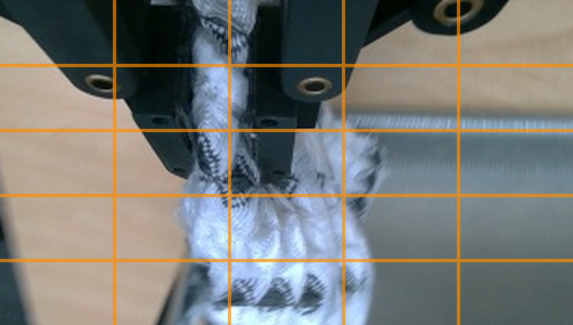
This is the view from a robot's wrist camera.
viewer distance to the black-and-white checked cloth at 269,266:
105 mm
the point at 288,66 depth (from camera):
67 mm
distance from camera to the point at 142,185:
225 mm
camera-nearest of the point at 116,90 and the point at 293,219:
the point at 116,90
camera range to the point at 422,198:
212 mm
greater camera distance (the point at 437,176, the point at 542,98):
the point at 437,176
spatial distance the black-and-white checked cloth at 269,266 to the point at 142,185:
142 mm
